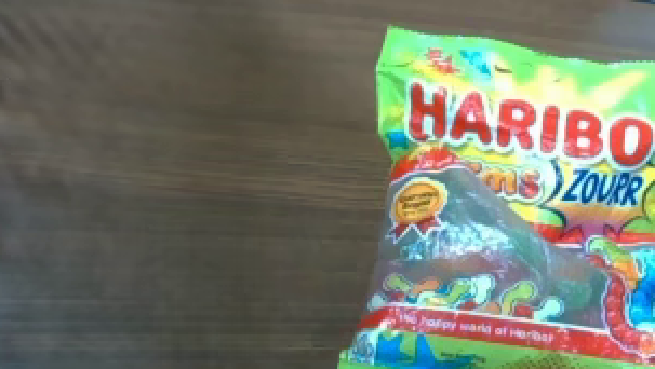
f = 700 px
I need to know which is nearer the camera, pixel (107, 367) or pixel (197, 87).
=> Pixel (107, 367)
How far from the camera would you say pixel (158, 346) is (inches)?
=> 9.8 in
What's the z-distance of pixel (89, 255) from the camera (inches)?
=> 10.7 in
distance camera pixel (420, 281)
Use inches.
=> 9.6 in
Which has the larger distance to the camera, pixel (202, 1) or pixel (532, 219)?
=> Pixel (202, 1)
